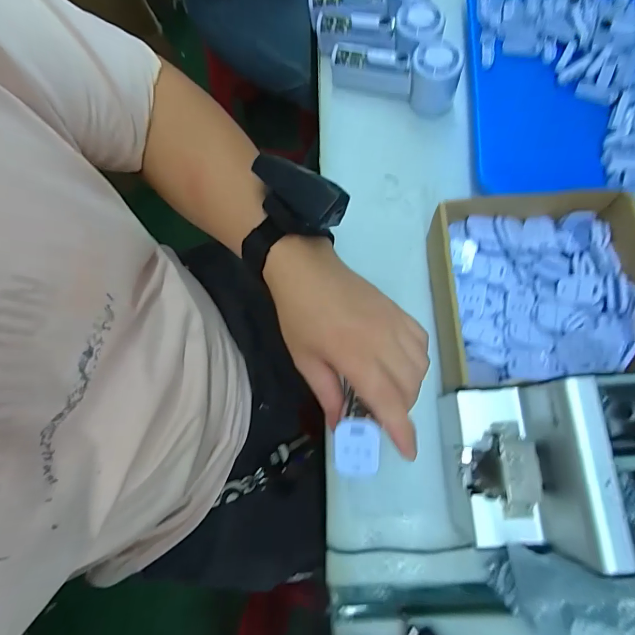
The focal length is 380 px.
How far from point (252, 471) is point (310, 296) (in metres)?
0.29

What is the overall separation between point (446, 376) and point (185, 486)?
0.27 metres

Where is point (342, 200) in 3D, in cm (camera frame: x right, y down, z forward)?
(2.0, -8.3, 27.2)

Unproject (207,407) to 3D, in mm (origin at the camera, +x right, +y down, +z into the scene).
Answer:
(-99, 84, 356)

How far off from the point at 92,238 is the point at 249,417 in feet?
0.82

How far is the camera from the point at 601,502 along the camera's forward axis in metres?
0.23

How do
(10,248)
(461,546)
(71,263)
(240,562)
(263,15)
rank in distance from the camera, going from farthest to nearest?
1. (263,15)
2. (240,562)
3. (461,546)
4. (71,263)
5. (10,248)

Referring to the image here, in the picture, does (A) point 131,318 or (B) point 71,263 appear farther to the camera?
(A) point 131,318

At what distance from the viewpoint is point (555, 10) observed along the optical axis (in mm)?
476

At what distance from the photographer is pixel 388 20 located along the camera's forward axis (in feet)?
1.48

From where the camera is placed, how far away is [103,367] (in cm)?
27.0

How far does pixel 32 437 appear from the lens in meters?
0.23

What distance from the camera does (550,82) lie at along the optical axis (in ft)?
1.55

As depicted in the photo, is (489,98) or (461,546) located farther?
(489,98)

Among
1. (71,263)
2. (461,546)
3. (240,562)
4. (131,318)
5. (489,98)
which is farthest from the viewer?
(489,98)

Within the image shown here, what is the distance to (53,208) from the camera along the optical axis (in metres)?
0.22

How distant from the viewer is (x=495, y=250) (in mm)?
382

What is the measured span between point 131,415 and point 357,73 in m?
0.45

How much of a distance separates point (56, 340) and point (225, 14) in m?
0.81

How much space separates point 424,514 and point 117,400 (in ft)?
0.94

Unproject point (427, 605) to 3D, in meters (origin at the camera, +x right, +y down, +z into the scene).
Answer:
(0.106, 0.275, 0.341)

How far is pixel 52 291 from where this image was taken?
0.23 m

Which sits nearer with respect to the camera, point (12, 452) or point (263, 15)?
point (12, 452)
